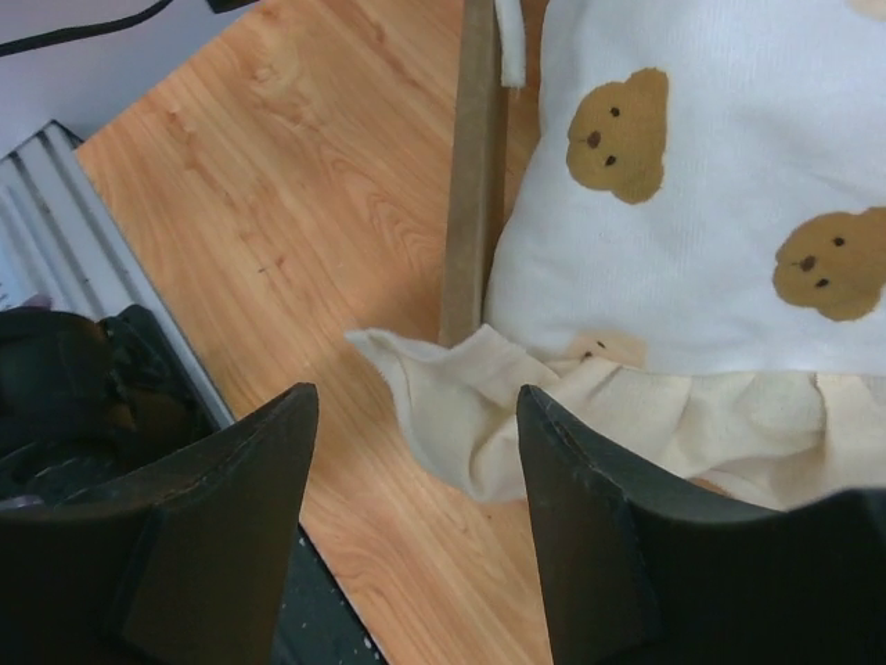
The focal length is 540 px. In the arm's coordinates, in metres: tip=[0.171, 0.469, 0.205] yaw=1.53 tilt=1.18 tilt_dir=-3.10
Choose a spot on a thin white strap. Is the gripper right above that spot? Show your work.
Thin white strap: pixel (512, 58)
Spot straight below the gripper: (455, 428)
Gap right in the picture ≈ 0.030 m
Gap up in the picture ≈ 0.156 m
Picture right, in the arm's axes = (cos(yaw), sin(yaw)) = (cos(1.53), sin(1.53)) = (0.041, 0.999)
Picture up, in the arm's axes = (-sin(yaw), cos(yaw)) = (-0.999, 0.041)
Move = gap right × picture right + gap up × picture up = 0.030 × (0.041, 0.999) + 0.156 × (-0.999, 0.041) = (-0.155, 0.036) m
New position = tip + move = (0.171, 0.469) + (-0.155, 0.036) = (0.016, 0.505) m
Distance to move = √((-0.155)² + 0.036²) = 0.159 m
Lined up (within 0.02 m)? 0.159 ≥ 0.02, so no
